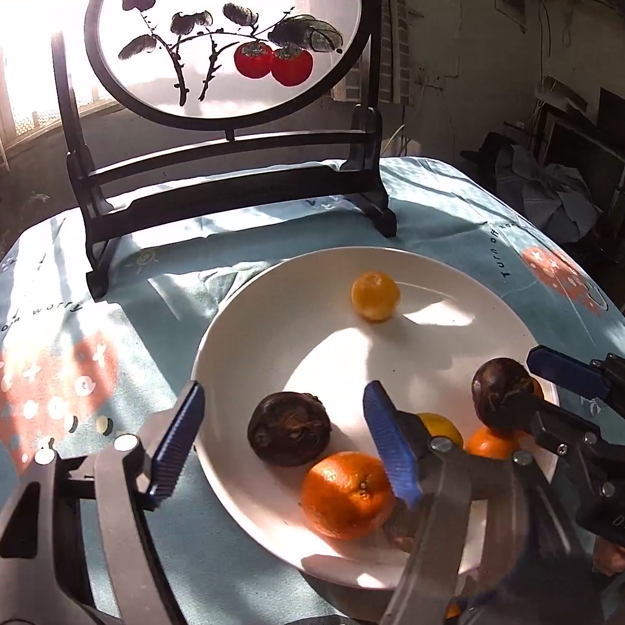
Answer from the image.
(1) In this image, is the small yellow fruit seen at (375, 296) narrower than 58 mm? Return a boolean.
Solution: true
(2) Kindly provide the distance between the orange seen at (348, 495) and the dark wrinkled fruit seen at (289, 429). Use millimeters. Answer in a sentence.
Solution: A string stretched from the orange to the dark wrinkled fruit seen at (289, 429) would measure 49 mm.
